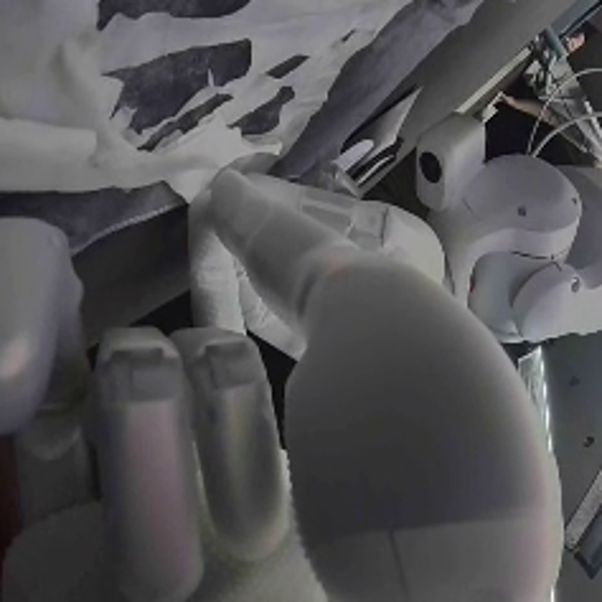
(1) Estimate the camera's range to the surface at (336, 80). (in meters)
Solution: 0.183 m
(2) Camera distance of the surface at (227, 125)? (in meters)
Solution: 0.145 m
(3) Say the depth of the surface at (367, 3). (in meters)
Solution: 0.125 m
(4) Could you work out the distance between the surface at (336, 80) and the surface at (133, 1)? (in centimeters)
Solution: 14.1 cm
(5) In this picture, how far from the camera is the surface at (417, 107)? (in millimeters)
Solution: 382 mm
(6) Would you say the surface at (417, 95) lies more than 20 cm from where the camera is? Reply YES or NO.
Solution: YES
